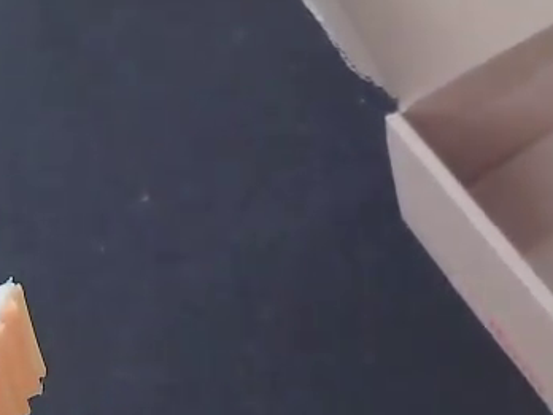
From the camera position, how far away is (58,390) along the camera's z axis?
1.369 feet

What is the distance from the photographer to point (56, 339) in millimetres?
432

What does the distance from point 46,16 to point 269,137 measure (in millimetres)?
194

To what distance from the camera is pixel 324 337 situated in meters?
0.408

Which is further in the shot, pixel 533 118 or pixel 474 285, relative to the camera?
pixel 533 118

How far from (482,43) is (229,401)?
19.8cm

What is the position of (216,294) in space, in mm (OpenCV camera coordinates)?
(-30, 43, 430)

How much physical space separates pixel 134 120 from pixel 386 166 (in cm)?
14.9

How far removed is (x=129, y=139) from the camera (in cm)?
48.8

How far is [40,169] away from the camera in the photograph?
489mm

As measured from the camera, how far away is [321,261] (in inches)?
16.89

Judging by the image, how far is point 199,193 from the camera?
0.461 m

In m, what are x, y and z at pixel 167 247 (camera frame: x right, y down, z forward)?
(-0.056, 0.021, 0.448)

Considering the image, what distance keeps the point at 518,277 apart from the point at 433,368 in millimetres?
92

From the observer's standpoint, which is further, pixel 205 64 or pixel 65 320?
pixel 205 64

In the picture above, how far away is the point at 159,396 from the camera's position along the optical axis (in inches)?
16.04

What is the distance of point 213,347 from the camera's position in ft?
1.365

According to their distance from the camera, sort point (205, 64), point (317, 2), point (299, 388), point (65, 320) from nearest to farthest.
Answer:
point (317, 2), point (299, 388), point (65, 320), point (205, 64)

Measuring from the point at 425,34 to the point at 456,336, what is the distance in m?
0.139

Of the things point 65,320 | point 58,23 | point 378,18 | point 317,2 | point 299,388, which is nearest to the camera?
point 317,2

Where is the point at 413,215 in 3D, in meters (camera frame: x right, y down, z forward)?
(0.064, 0.004, 0.407)

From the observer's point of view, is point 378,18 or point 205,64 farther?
point 205,64

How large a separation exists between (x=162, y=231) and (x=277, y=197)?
62mm
